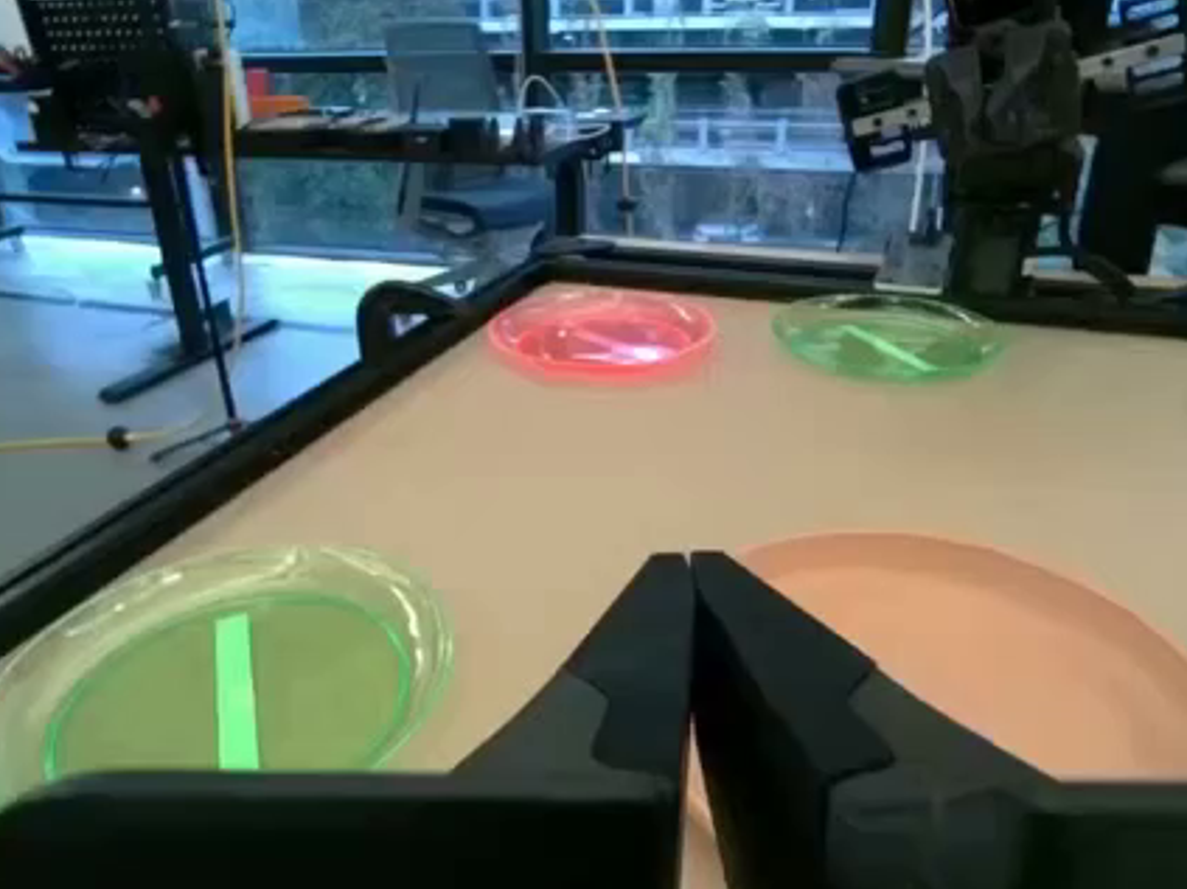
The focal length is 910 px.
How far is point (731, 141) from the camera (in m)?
3.19
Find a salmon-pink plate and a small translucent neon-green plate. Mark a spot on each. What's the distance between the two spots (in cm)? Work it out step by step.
Salmon-pink plate: pixel (593, 335), depth: about 65.3 cm
Small translucent neon-green plate: pixel (899, 337), depth: about 62.7 cm
Difference in the image plane: about 21.1 cm
Depth difference = 65.3 - 62.7 = 2.6 cm
Straight-line distance = sqrt(difference in the image plane^2 + depth difference^2) = sqrt(21.1^2 + 2.6^2) = 21.3 cm
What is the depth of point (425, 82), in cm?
306.6
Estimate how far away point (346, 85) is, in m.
3.50
